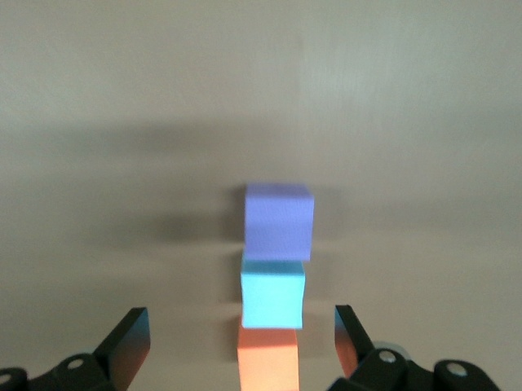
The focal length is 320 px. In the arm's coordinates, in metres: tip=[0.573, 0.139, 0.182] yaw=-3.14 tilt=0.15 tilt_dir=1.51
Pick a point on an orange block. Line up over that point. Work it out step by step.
Orange block: at (269, 363)
Where the gripper would land: (250, 228)
Gap right in the image: about 0.017 m
Gap up in the image: about -0.154 m
Image right, in the arm's axes = (cos(yaw), sin(yaw)) = (cos(-3.14), sin(-3.14)) = (-1.000, -0.002)
Image up, in the arm's axes = (-sin(yaw), cos(yaw)) = (0.002, -1.000)
Move = gap right * image right + gap up * image up = 0.017 * (-1.000, -0.002) + (-0.154) * (0.002, -1.000) = (-0.017, 0.154) m
Goal = tip + move = (0.573, 0.139) + (-0.017, 0.154) = (0.556, 0.293) m
Distance to move = sqrt((-0.017)^2 + 0.154^2) = 0.155 m
Lined up to begin with (within 0.02 m)? 0.155 >= 0.02, so no
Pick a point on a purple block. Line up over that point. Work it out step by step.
Purple block: at (279, 221)
Where the gripper would land: (250, 228)
Gap right in the image: about 0.026 m
Gap up in the image: about 0.006 m
Image right, in the arm's axes = (cos(yaw), sin(yaw)) = (cos(-3.14), sin(-3.14)) = (-1.000, -0.002)
Image up, in the arm's axes = (-sin(yaw), cos(yaw)) = (0.002, -1.000)
Move = gap right * image right + gap up * image up = 0.026 * (-1.000, -0.002) + 0.006 * (0.002, -1.000) = (-0.026, -0.006) m
Goal = tip + move = (0.573, 0.139) + (-0.026, -0.006) = (0.547, 0.133) m
Distance to move = sqrt((-0.026)^2 + (-0.006)^2) = 0.027 m
Lined up to begin with (within 0.02 m)? 0.027 >= 0.02, so no
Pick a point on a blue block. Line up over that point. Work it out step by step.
Blue block: at (274, 293)
Where the gripper would land: (250, 228)
Gap right in the image: about 0.022 m
Gap up in the image: about -0.071 m
Image right, in the arm's axes = (cos(yaw), sin(yaw)) = (cos(-3.14), sin(-3.14)) = (-1.000, -0.002)
Image up, in the arm's axes = (-sin(yaw), cos(yaw)) = (0.002, -1.000)
Move = gap right * image right + gap up * image up = 0.022 * (-1.000, -0.002) + (-0.071) * (0.002, -1.000) = (-0.022, 0.071) m
Goal = tip + move = (0.573, 0.139) + (-0.022, 0.071) = (0.551, 0.210) m
Distance to move = sqrt((-0.022)^2 + 0.071^2) = 0.074 m
Lined up to begin with (within 0.02 m)? 0.074 >= 0.02, so no
